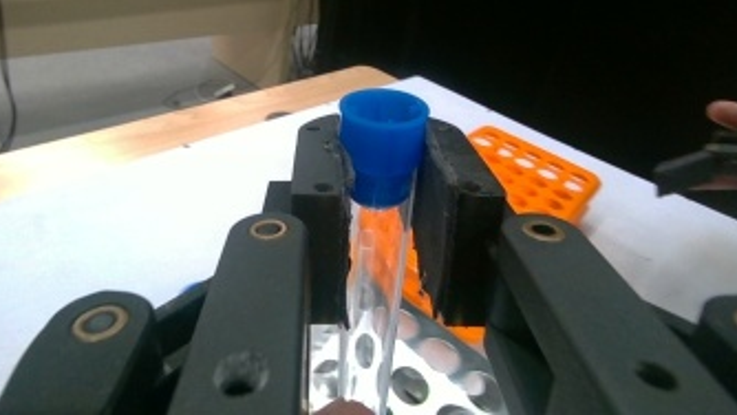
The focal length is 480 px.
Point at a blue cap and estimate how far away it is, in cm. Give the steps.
Location: (387, 111)
Endpoints: (345, 147), (422, 147)
Span in pixels = 422 - 345 = 77 px
Real span ≈ 1.6 cm
Distance = focal length · real span / span in pixels = 480 · 1.6 / 77 = 10.0 cm
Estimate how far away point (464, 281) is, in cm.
8.2
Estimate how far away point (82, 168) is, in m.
0.453
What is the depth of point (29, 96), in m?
1.819
